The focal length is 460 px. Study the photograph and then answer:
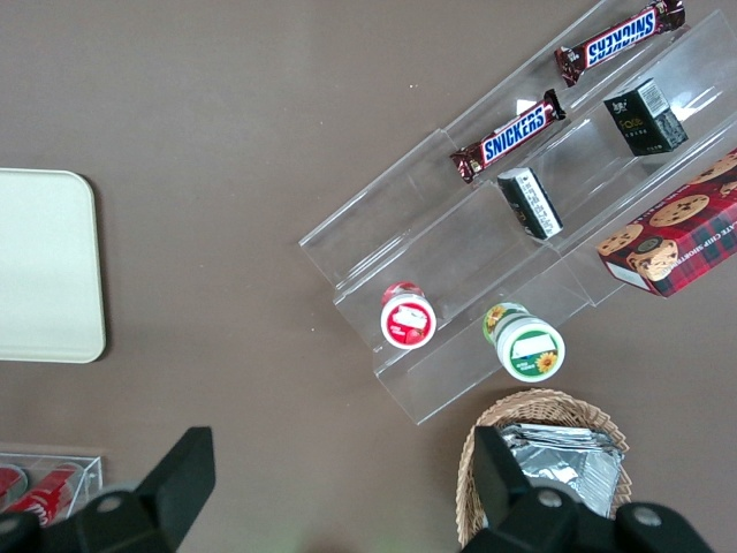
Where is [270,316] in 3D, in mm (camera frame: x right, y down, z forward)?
(-143, 58, 617)

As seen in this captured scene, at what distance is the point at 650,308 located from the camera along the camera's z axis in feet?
2.044

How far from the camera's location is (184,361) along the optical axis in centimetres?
63.1

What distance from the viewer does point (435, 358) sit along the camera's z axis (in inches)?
22.41

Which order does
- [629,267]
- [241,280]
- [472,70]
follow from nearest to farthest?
[629,267] < [472,70] < [241,280]

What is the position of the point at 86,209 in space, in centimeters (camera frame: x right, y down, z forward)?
(-36.5, -8.1, 58.3)

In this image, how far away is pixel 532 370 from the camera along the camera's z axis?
37.8 centimetres

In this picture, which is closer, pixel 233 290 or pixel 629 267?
pixel 629 267

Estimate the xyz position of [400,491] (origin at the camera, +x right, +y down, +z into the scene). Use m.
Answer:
(0.036, 0.317, 0.665)

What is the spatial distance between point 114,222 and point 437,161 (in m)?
0.421

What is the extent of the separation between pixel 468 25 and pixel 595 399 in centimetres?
52.2

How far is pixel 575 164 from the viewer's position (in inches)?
22.89

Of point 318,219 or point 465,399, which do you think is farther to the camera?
point 465,399

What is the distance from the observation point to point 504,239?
1.973ft

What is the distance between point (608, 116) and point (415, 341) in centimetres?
38.6

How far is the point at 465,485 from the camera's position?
0.609 metres

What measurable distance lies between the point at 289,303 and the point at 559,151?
1.305 ft

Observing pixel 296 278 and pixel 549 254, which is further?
pixel 296 278

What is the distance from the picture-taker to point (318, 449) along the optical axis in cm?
65.6

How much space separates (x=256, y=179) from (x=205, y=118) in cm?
9.4

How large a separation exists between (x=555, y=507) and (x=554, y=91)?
1.665 feet

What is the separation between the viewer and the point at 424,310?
404mm

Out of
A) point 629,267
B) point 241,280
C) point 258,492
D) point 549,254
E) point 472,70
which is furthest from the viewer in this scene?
point 258,492
